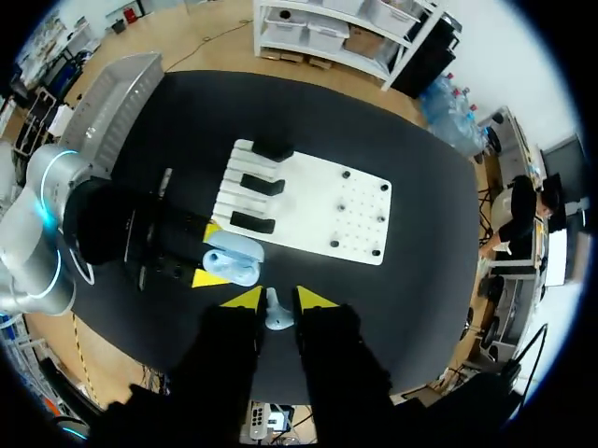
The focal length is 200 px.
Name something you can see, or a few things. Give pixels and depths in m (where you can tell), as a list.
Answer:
- small pale earbud (276, 316)
- case (234, 262): 0.160 m

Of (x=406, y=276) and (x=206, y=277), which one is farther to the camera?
(x=406, y=276)

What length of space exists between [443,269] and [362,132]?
1.171 ft

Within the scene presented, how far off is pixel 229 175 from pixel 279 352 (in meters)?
0.312

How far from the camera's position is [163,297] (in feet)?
0.900

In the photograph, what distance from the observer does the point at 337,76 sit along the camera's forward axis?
50.54 inches

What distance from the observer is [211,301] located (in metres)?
0.285

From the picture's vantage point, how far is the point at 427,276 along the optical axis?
0.328 meters

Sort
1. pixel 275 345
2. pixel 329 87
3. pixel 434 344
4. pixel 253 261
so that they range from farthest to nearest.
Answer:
pixel 329 87, pixel 434 344, pixel 275 345, pixel 253 261

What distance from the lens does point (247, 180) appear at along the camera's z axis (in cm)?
28.6

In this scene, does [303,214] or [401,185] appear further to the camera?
[401,185]

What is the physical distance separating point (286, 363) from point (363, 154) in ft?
1.358

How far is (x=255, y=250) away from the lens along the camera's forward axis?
156mm

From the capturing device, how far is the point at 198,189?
1.010ft

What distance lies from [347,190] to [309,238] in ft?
0.344

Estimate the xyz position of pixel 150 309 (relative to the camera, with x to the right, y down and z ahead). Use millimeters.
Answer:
(-246, 167, 267)

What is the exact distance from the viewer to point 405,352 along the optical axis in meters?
0.300

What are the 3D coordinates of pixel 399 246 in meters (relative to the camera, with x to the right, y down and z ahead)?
(0.213, 0.056, 0.329)
